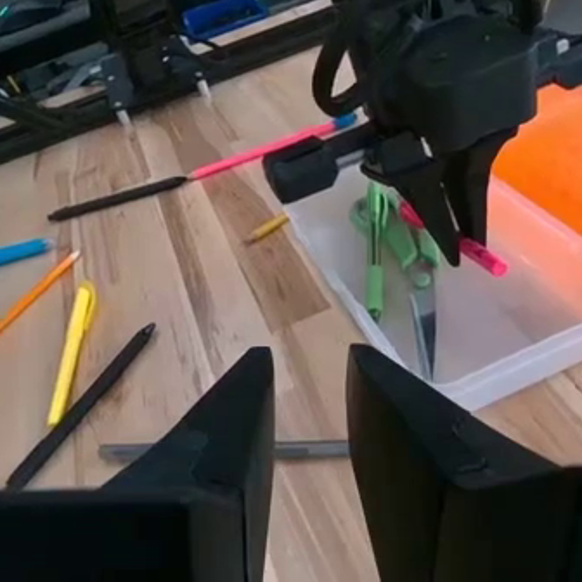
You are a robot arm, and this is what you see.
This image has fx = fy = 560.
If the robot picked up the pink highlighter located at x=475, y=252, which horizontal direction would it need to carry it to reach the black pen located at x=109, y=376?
left
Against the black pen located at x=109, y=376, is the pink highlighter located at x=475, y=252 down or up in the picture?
up
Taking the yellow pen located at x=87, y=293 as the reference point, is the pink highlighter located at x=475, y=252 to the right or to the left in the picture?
right
